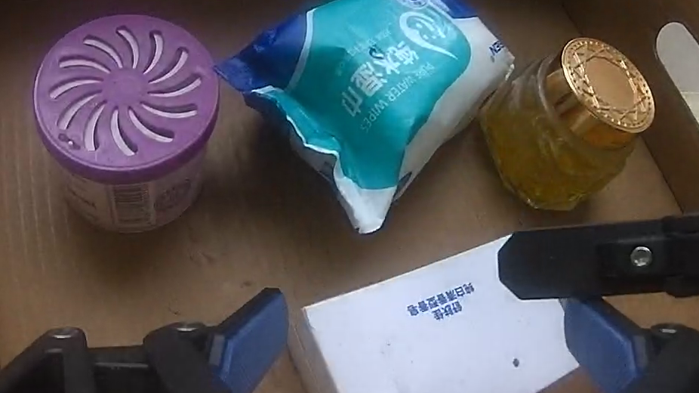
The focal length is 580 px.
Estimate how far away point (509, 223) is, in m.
0.287
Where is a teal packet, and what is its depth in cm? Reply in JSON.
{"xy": [368, 78], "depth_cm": 20.6}
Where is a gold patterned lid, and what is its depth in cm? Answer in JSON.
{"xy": [595, 89], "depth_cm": 25.7}
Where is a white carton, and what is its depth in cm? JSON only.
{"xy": [402, 331], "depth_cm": 18.6}
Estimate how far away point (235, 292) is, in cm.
21.7
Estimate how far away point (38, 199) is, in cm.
19.9
